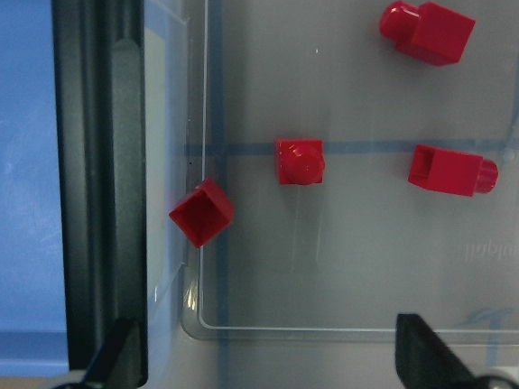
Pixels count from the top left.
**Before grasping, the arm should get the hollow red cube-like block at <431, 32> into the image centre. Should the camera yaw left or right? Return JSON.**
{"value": "right"}

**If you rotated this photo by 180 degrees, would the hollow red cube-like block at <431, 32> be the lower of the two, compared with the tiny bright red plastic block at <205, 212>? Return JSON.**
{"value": "yes"}

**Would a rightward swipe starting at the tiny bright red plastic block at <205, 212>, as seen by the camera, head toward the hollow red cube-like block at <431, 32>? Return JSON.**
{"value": "yes"}

